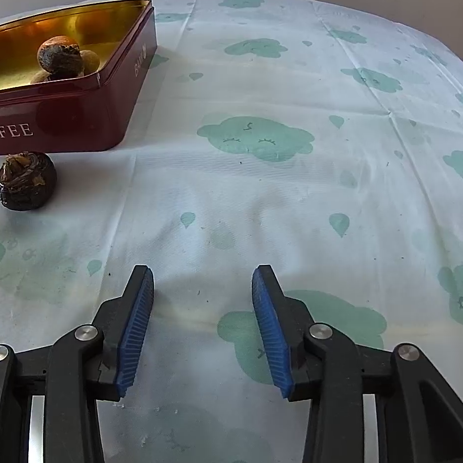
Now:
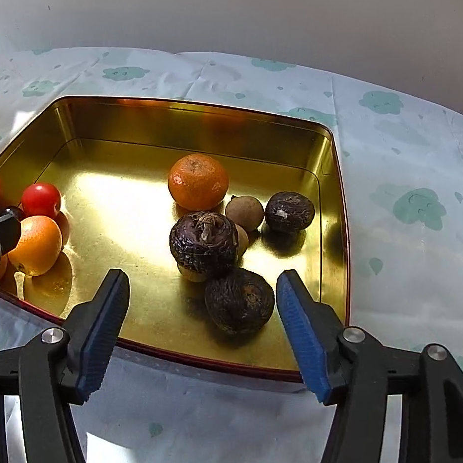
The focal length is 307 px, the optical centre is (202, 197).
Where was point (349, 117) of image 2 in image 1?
[204, 12]
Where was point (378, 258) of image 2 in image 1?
[198, 73]
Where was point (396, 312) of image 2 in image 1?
[210, 99]
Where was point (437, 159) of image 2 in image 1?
[288, 26]
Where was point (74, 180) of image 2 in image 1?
out of view
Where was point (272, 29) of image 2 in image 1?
out of view
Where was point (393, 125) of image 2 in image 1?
[247, 12]
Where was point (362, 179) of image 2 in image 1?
[198, 38]
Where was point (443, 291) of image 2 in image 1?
[271, 88]
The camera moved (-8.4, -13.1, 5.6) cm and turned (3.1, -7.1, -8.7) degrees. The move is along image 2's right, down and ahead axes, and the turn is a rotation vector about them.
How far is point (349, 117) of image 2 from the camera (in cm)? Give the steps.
Same point in image 1: (204, 12)
Lens distortion: too large to triangulate
Estimated depth ~ 30.7 cm
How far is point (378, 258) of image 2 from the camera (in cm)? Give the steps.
Same point in image 1: (198, 73)
Lens distortion: too large to triangulate
Estimated depth ~ 18.9 cm
